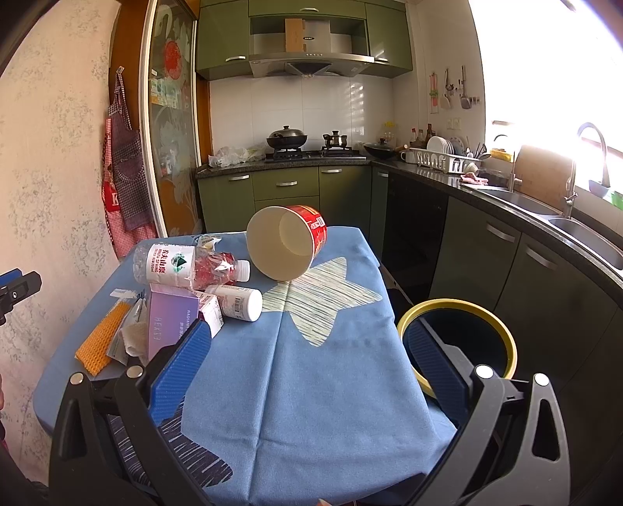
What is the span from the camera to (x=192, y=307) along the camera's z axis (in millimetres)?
213

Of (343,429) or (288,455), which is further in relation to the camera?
(343,429)

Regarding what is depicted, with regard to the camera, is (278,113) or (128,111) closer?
(128,111)

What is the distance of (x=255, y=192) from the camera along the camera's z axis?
162.1 cm

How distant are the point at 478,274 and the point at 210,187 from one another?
5.483 ft

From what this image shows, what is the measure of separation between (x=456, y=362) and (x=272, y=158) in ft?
6.240

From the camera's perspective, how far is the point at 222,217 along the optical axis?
1.670 m

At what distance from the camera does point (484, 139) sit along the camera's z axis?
41.62 inches

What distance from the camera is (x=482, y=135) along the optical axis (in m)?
1.067

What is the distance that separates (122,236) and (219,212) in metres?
0.772

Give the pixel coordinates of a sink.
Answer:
(584, 233)

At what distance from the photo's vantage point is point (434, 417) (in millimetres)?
187

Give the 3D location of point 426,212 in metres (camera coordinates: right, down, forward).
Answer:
(0.588, -0.210, 1.069)

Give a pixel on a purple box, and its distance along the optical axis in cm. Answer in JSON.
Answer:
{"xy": [168, 323], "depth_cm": 20.2}

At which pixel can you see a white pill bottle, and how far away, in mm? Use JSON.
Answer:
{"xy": [239, 301], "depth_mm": 305}

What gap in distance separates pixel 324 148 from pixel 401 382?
197.1cm

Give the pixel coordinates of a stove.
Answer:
(311, 150)

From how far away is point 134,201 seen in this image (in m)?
0.955

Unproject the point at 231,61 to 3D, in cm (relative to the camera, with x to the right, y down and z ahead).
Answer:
(-56.6, -143.8, 127.2)

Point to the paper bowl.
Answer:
(286,243)

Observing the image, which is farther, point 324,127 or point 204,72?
point 324,127

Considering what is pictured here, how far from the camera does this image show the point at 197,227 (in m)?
1.589
